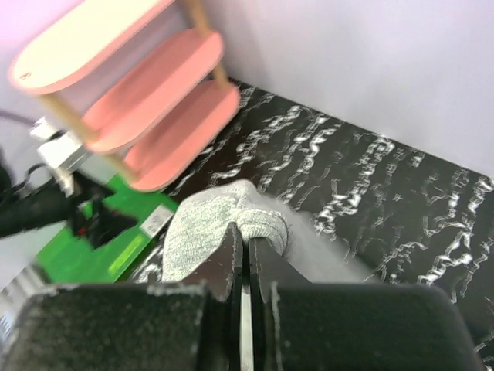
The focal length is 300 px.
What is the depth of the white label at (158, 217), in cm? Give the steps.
Actual span ≈ 7.6 cm
Edges: (145, 233), (167, 208)
Apparent span = √((167 − 145)² + (233 − 208)²) = 33 px
Depth = focal length × actual span / apparent span = 300 × 7.6 / 33 = 69.1 cm
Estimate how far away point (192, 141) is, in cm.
78.5
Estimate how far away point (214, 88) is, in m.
0.86
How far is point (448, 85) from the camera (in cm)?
50.3
